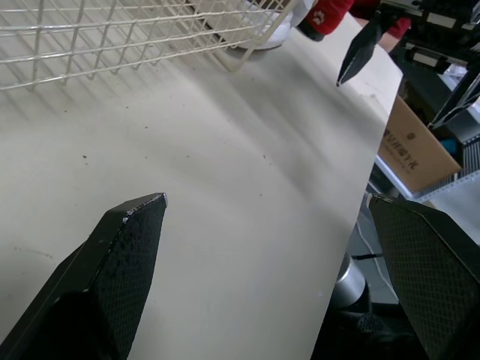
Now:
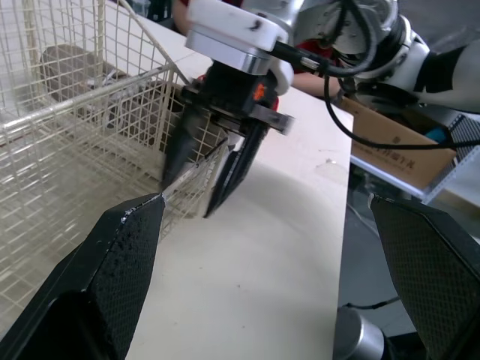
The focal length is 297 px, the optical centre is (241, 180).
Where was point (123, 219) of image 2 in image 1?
on the gripper
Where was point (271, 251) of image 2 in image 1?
[304, 139]
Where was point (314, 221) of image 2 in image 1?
[350, 138]
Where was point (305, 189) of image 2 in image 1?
[347, 107]
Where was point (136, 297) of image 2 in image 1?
on the gripper
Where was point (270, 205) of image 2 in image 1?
[311, 101]
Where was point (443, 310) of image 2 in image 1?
on the gripper
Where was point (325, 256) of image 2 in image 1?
[354, 172]
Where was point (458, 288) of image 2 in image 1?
on the gripper
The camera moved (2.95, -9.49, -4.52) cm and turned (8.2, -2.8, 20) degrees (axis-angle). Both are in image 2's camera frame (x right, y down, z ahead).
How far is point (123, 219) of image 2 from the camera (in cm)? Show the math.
Same point in image 1: it moves with the camera, so can't triangulate
Depth by eye ≈ 7.0 cm
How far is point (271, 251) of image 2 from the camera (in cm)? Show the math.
Same point in image 1: (304, 139)
Lens distortion: small
Without the rotation = (304, 139) rotated by (-8.2, 2.8, -20) degrees = (308, 159)
Disparity in y = 159 − 251 = -92 px
Pixels from centre = 159 − 180 = -21 px
Depth = (focal length × move down − pixels from centre × move ahead) ÷ disparity = (297 × (-9.49) − (-21) × (-4.52)) ÷ (-92) = (-2818.53 − 94.92) ÷ (-92) = -2913.45 ÷ (-92) = 31.7 cm
